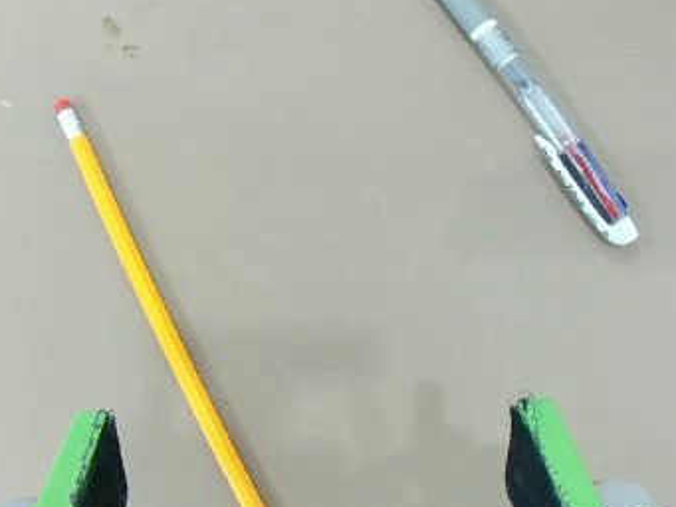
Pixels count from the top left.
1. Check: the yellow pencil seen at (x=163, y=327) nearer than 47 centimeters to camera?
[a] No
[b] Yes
[b]
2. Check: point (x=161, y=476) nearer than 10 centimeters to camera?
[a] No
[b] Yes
[a]
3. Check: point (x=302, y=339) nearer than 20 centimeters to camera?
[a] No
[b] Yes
[a]
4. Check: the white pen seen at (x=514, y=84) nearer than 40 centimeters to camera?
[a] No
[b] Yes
[b]
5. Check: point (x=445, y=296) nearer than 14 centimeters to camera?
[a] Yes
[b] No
[b]
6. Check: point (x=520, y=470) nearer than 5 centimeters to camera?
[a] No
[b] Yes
[a]
